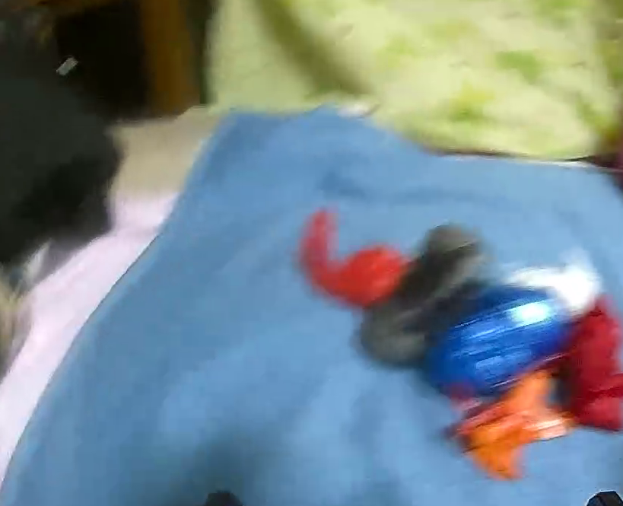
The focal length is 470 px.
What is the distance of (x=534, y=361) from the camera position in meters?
0.278

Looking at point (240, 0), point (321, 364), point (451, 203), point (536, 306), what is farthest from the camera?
point (240, 0)

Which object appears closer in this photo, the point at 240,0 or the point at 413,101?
the point at 413,101

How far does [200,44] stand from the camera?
3.300ft

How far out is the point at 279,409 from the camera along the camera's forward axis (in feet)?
1.026

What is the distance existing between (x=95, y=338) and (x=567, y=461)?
0.418 metres

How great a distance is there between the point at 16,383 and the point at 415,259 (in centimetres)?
40.2

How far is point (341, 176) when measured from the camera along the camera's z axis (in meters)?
0.647

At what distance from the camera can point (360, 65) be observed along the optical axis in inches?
34.10

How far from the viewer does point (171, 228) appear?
59.7cm

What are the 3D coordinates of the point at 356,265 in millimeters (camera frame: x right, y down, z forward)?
(37, 10, 389)

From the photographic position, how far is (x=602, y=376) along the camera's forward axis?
0.843 ft

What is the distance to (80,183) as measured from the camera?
0.604 metres

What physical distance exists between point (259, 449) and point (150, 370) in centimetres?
13.5

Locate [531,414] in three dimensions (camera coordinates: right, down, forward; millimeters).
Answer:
(136, 98, 254)

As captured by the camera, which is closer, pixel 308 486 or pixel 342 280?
pixel 308 486

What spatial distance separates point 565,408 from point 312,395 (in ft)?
0.584

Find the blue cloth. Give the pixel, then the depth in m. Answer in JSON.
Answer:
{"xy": [276, 457], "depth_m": 0.277}
